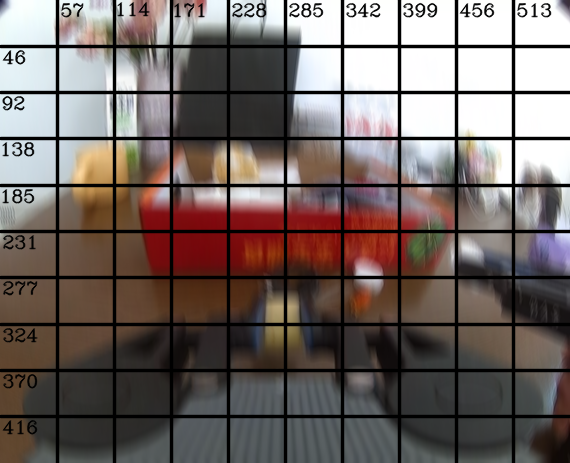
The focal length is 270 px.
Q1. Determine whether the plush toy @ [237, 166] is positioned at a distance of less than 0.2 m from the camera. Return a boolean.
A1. false

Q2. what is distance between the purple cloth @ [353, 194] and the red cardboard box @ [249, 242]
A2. 0.126 m

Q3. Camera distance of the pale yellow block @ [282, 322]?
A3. 0.127 m

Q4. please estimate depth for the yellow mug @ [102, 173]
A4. 0.334 m

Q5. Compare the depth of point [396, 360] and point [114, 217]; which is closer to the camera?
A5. point [396, 360]

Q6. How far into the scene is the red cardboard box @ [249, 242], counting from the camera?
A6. 0.222 m

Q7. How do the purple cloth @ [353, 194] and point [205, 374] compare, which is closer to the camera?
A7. point [205, 374]

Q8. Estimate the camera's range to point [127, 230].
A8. 0.286 m

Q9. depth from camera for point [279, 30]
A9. 0.531 m

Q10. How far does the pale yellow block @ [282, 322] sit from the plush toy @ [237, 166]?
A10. 0.233 m

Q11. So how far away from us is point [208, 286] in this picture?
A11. 0.222 m

